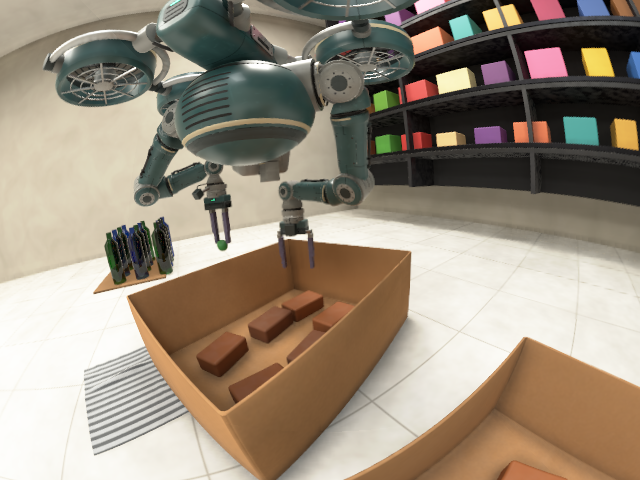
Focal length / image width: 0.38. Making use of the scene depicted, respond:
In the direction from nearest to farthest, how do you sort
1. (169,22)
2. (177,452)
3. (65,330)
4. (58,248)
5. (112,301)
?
(169,22) → (177,452) → (65,330) → (112,301) → (58,248)

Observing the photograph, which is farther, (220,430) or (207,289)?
(207,289)

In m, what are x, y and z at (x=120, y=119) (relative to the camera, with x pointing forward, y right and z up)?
(1.694, -2.043, 1.234)

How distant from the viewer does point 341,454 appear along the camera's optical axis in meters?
0.302

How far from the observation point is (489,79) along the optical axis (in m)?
1.029

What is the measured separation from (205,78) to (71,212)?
2675 mm

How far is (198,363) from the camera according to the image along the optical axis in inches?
21.16

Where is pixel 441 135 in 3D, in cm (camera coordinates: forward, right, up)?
(152.4, 88.9, 76.4)

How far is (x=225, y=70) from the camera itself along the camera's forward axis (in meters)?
0.302

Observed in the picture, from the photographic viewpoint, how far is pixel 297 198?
2.208 ft

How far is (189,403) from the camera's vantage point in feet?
1.009

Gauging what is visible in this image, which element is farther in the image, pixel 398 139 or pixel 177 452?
pixel 398 139

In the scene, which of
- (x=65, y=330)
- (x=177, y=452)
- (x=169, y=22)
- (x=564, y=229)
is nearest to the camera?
(x=169, y=22)

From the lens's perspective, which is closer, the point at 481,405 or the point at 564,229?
the point at 481,405

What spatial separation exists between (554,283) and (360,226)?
1662 mm

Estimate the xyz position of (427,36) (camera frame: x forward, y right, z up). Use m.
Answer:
(1.235, 0.792, 1.500)

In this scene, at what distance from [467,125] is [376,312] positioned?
1.810 metres

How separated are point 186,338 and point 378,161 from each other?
2.061 m

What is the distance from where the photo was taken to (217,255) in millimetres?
1609

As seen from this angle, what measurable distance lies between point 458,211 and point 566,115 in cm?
142.6

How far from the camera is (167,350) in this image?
0.551 m

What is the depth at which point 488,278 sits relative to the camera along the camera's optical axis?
2.892ft

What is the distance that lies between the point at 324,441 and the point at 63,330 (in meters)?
1.142
